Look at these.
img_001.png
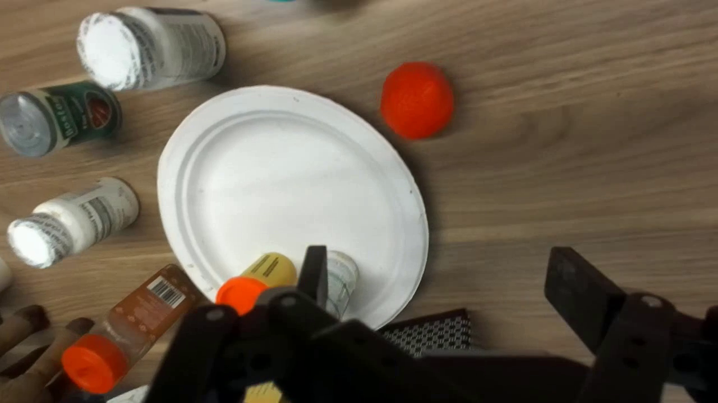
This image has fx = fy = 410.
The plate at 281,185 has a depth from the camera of 32.2 centimeters.
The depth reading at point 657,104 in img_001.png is 24.1 centimeters.
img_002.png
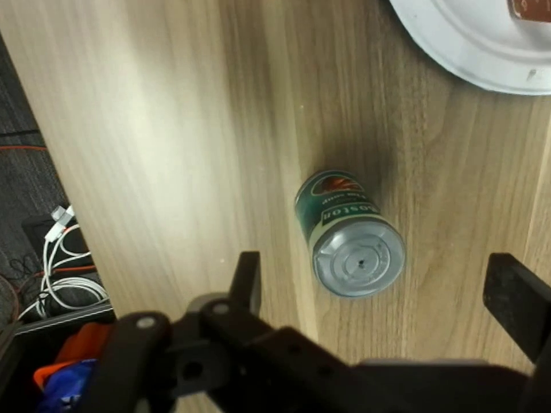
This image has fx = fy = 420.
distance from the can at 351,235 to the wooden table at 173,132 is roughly 10.9 centimeters
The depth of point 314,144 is 23.8 centimeters.
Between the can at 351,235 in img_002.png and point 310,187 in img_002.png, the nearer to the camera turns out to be the can at 351,235 in img_002.png.
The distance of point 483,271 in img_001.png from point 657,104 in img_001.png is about 15.2 centimeters.
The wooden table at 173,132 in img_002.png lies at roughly 22.7 centimeters from the camera.
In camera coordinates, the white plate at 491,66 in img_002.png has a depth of 20.7 centimeters.
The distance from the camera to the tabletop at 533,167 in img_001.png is 27.2 centimeters.
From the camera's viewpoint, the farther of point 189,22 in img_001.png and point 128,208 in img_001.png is point 128,208 in img_001.png.
